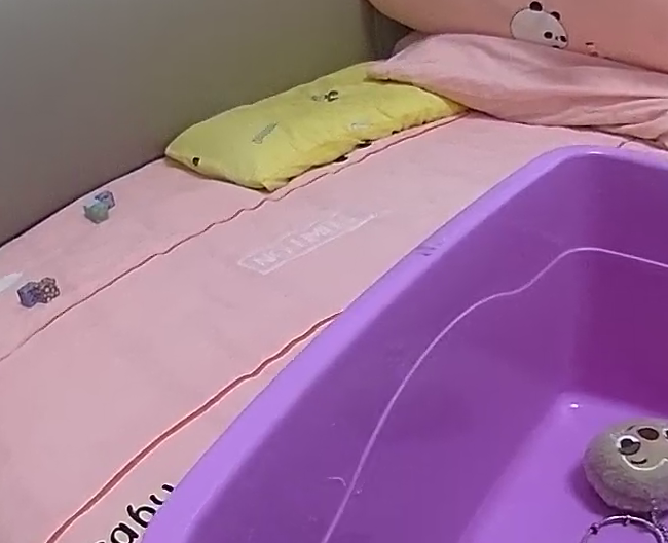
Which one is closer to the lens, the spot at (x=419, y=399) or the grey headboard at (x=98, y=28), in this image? spot at (x=419, y=399)
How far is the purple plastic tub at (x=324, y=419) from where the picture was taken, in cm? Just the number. 21.6
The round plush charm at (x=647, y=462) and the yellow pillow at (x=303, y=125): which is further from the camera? yellow pillow
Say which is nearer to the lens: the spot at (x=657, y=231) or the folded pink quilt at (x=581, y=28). spot at (x=657, y=231)
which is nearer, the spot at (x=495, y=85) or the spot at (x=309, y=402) spot at (x=309, y=402)
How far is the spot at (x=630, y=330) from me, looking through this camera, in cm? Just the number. 38.8
